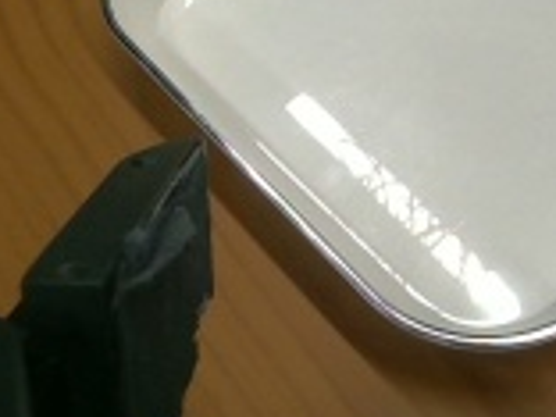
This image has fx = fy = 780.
Looking at this photo, what's the depth of point column 80, row 340 in inches?

2.8 in

I'm wondering how far point column 461, row 90 is from the dish at column 504, row 26. Answer in inches.

0.9 in

